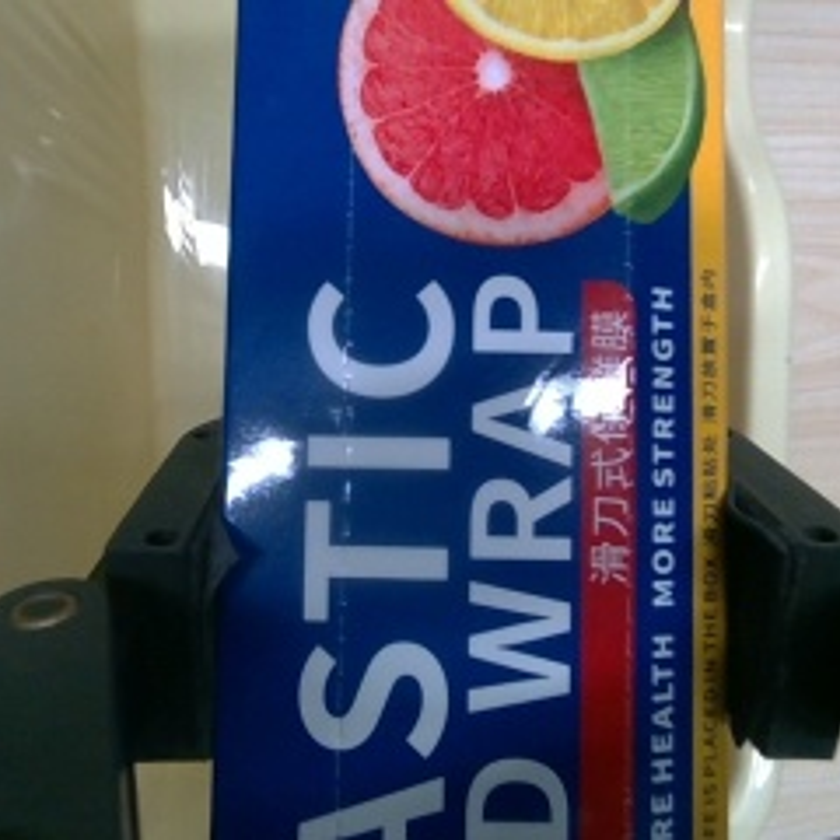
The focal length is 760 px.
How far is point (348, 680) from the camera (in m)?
0.08
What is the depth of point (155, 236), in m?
0.28
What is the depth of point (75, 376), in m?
0.19
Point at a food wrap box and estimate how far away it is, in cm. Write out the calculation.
Position in the image: (474, 631)
Endpoints: (229, 420), (722, 420)
Apparent span = 722 - 229 = 493 px
True span ≈ 5.2 cm
Depth = focal length * true span / apparent span = 760 * 5.2 / 493 = 8.0 cm
